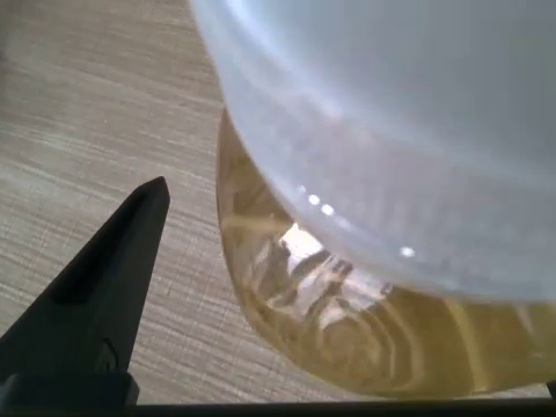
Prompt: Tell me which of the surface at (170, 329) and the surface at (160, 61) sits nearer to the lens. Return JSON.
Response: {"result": "surface at (170, 329)"}

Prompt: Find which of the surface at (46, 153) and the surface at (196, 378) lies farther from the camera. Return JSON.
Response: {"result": "surface at (46, 153)"}

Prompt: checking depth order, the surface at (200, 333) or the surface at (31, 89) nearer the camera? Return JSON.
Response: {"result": "surface at (200, 333)"}

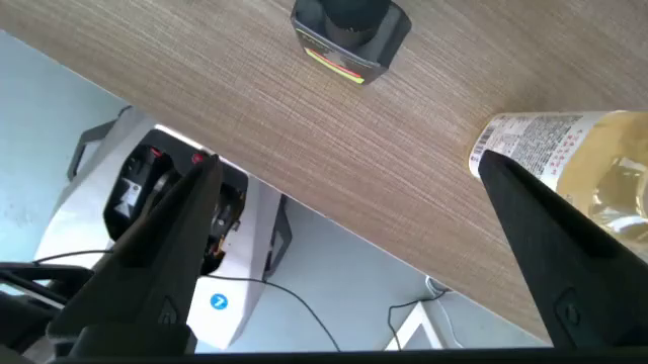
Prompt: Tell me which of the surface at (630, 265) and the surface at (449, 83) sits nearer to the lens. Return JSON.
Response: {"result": "surface at (630, 265)"}

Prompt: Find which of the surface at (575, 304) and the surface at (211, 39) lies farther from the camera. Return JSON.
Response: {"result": "surface at (211, 39)"}

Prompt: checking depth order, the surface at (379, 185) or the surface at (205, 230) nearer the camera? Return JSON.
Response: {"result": "surface at (205, 230)"}

